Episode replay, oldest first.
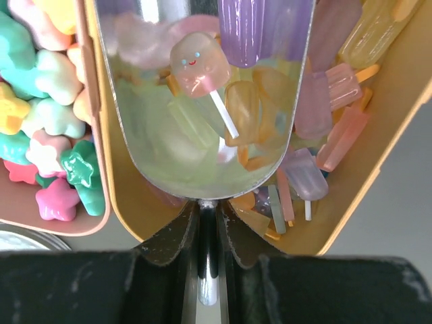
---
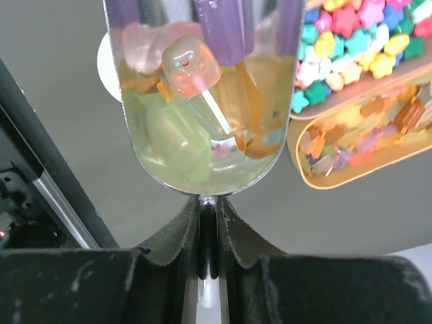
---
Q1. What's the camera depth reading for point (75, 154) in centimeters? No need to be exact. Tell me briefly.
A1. Point (75, 154) has a depth from the camera of 31 cm.

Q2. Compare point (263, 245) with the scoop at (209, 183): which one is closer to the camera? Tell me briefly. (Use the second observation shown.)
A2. Weighing point (263, 245) against the scoop at (209, 183) for camera distance, the nearer is point (263, 245).

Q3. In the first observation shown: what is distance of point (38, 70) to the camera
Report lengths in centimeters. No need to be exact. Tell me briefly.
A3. Relative to the camera, point (38, 70) sits at a depth of 11 cm.

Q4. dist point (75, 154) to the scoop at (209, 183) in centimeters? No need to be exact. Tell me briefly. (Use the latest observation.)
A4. Between point (75, 154) and the scoop at (209, 183), the distance is 26 cm.

